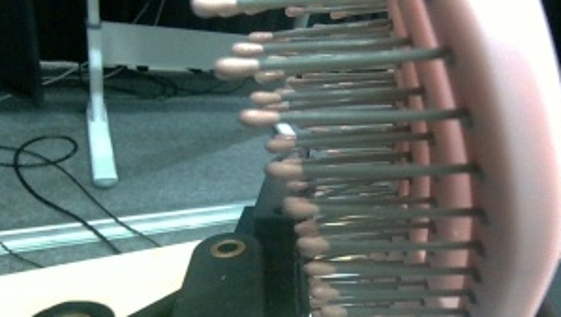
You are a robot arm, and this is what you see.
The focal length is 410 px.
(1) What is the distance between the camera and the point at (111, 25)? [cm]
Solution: Somewhere near 145.9 centimeters.
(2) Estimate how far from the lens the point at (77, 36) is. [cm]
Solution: Approximately 166.5 centimeters.
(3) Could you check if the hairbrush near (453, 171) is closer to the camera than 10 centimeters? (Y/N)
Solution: Y
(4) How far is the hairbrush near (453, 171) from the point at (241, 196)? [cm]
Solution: roughly 140.5 centimeters
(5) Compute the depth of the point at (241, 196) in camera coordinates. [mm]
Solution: About 1444 millimeters.
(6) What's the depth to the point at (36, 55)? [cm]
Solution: About 136.6 centimeters.
